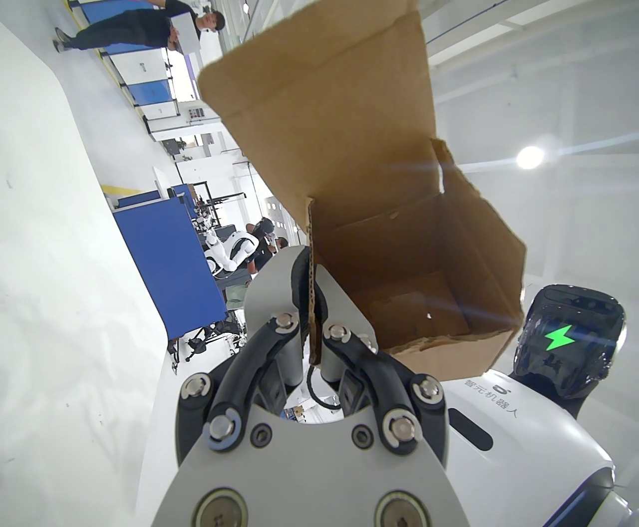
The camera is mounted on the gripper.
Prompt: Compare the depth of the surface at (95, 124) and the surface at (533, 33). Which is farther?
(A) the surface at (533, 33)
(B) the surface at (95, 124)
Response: A

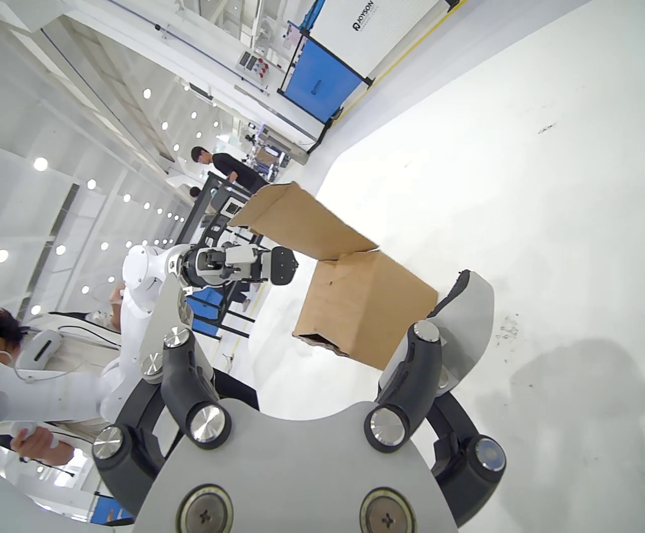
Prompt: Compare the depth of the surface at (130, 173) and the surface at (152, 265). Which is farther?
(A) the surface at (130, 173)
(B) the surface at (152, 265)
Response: A

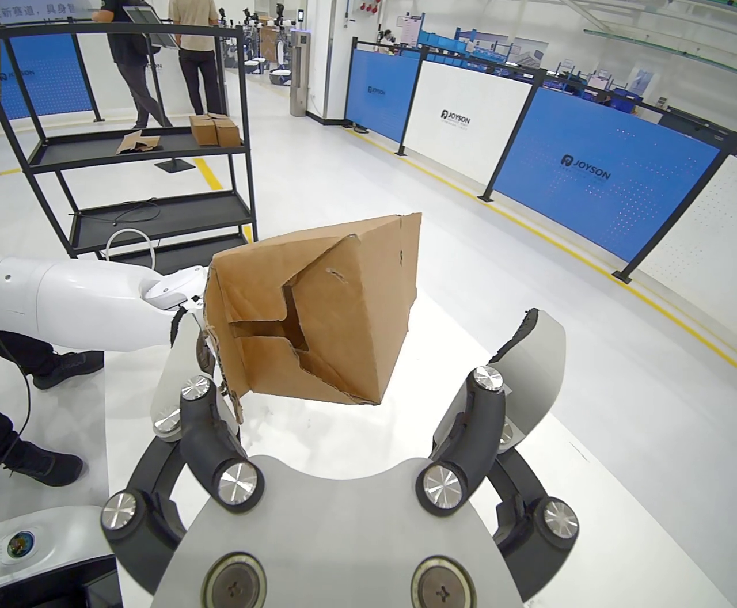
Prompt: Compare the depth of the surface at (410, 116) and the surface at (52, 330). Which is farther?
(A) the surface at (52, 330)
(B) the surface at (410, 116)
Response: B

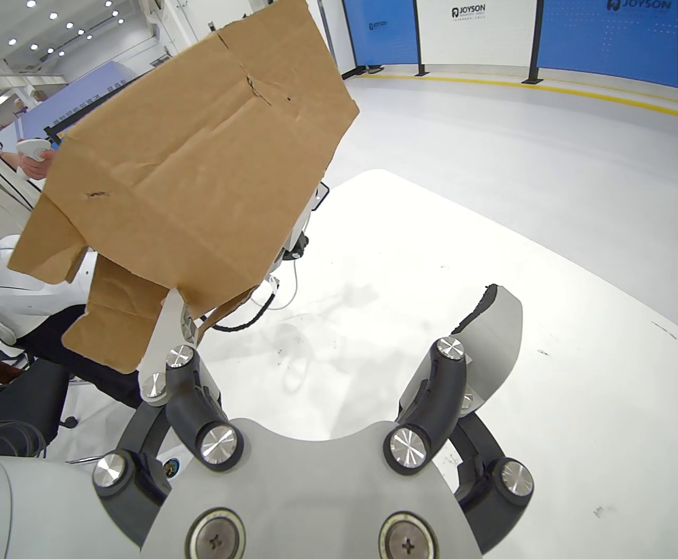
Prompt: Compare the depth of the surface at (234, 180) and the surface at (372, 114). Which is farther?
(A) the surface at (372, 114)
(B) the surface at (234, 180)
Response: A

